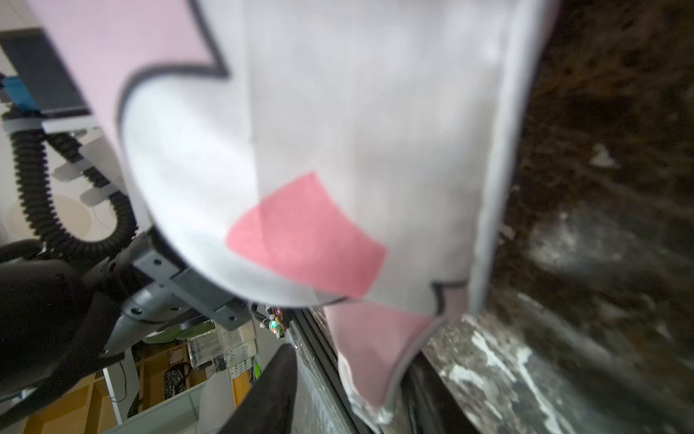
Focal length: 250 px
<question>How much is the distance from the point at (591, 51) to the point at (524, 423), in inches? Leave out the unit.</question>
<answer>4.9</answer>
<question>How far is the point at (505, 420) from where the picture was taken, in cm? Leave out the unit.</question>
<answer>10.8</answer>
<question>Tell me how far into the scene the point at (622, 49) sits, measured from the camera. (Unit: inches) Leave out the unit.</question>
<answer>2.4</answer>
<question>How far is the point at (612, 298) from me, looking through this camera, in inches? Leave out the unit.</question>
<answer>2.8</answer>
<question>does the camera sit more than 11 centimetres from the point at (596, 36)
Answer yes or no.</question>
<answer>no</answer>
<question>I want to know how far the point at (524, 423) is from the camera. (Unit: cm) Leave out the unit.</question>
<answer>10.1</answer>
